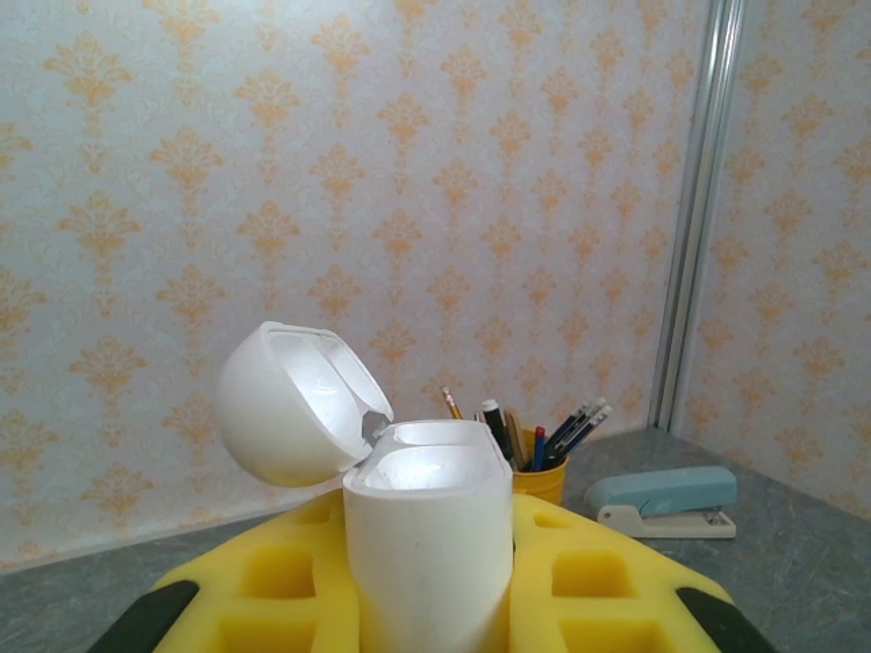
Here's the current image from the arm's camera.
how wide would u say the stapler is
6.6 centimeters

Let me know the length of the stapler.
14.8 centimeters

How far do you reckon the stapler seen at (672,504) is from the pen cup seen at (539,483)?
20.3 centimeters

